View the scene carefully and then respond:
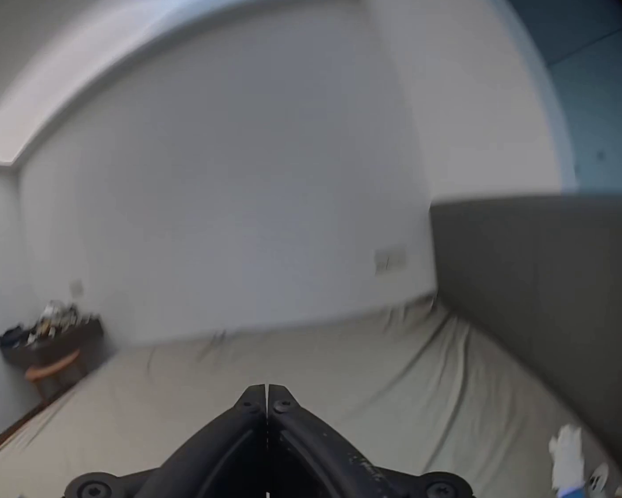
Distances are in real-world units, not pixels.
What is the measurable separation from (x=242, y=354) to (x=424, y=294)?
3.335ft

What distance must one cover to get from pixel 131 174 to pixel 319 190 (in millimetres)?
1139

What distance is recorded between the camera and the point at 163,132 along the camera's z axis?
1.214 metres

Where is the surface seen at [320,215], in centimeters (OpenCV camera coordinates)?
(4.9, -17.2, 127.4)

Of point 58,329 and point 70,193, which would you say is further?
point 70,193

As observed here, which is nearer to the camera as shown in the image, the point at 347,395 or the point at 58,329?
the point at 347,395

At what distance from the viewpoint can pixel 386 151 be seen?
1231 millimetres

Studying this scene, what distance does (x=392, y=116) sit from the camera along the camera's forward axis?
47.41 inches

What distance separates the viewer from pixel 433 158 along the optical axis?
113.9 centimetres

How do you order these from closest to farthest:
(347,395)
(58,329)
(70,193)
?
(347,395), (58,329), (70,193)

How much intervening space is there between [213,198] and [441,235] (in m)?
1.175

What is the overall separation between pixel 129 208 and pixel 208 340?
3.155 feet

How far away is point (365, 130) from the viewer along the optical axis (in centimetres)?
121.8

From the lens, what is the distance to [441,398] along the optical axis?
22.26 inches

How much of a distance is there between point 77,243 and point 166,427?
1572 mm

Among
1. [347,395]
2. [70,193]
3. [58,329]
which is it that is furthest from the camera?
[70,193]

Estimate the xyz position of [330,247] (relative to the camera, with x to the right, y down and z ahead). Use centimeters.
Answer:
(10.3, -1.1, 129.3)

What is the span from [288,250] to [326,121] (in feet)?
2.325

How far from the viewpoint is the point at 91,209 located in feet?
4.130

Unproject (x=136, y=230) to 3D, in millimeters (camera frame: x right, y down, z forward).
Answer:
(-1050, -143, 1279)

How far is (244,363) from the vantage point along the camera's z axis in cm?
97.8

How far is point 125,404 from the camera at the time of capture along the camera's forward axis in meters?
0.680
